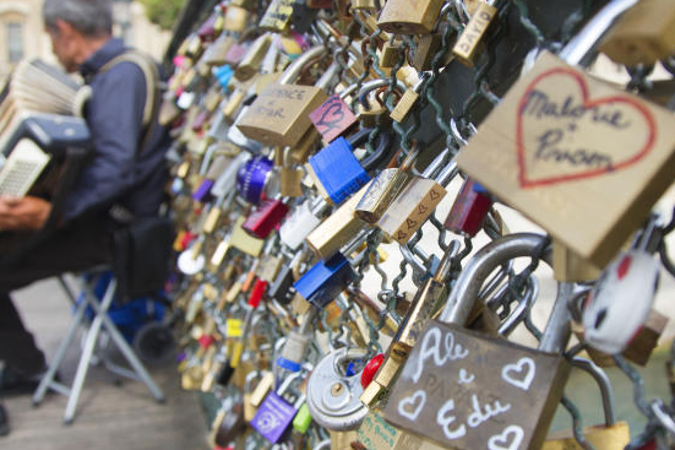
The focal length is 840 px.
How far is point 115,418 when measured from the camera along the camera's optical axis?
2803mm

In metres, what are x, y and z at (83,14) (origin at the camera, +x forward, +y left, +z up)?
(3.19, 0.93, 0.77)

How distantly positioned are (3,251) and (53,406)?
58 cm

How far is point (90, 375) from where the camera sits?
3.31 metres

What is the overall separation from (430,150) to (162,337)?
8.73ft

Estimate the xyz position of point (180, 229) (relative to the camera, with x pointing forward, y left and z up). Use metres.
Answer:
(3.19, 0.58, -0.02)

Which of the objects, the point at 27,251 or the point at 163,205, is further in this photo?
the point at 163,205

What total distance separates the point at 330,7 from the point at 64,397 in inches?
88.9

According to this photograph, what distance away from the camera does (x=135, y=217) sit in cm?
302

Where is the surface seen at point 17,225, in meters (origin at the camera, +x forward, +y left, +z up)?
(2.60, 0.95, 0.00)

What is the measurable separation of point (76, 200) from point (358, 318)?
72.8 inches

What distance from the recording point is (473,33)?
0.73 meters

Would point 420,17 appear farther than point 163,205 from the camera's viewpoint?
No

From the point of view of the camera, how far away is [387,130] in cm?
100

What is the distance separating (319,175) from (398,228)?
0.20 m

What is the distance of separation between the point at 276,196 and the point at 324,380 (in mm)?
444

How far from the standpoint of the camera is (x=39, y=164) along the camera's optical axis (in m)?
2.55

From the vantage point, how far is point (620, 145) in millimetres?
477

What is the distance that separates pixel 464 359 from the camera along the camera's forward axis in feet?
2.07

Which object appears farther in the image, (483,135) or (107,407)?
(107,407)

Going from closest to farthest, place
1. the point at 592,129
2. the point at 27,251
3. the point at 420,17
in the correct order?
the point at 592,129 < the point at 420,17 < the point at 27,251

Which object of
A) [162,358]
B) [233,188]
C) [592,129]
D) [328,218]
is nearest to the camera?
[592,129]

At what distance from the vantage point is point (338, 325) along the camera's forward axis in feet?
3.90
